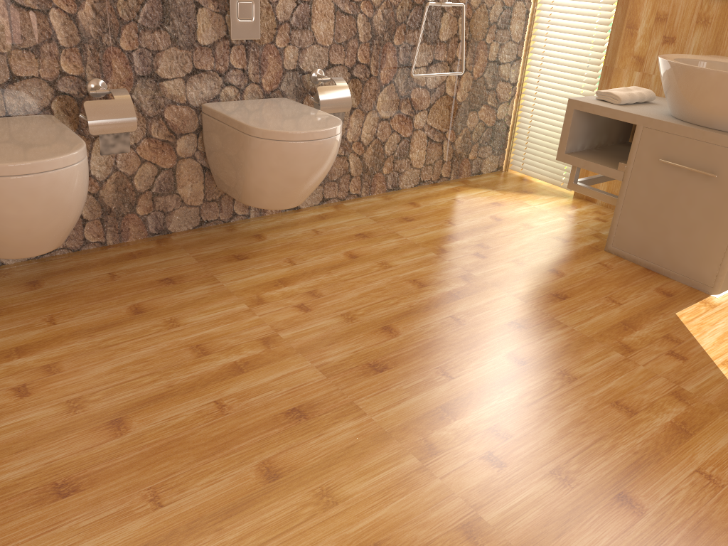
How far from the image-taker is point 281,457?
144 cm

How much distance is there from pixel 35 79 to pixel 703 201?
231 cm

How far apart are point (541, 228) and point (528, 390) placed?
1.28 meters

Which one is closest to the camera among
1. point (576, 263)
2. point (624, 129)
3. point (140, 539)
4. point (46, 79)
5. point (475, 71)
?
point (140, 539)

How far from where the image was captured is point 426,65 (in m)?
2.93

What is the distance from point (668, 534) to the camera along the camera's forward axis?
4.31ft

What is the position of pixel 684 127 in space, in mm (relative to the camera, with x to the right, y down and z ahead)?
(1162, -527, 2287)

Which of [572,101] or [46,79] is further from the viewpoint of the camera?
[572,101]

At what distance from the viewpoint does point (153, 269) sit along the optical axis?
2231 millimetres

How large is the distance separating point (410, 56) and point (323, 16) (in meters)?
0.51

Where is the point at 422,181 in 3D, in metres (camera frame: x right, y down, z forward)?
(0.30, -0.47, 3.23)

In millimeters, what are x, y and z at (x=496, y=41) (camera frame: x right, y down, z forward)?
(663, -1157, 3153)

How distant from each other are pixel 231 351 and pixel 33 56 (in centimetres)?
112

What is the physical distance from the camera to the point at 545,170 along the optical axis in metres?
3.43

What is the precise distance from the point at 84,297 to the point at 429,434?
1.20 m

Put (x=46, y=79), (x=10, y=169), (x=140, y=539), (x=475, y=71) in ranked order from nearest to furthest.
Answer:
(x=140, y=539) → (x=10, y=169) → (x=46, y=79) → (x=475, y=71)

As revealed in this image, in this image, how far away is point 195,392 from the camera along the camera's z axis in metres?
1.63

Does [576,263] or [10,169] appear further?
[576,263]

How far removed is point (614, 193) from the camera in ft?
10.2

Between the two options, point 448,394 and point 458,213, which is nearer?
point 448,394

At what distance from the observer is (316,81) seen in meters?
2.59

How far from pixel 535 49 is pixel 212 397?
2.60 m

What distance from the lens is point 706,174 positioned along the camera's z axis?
224 cm
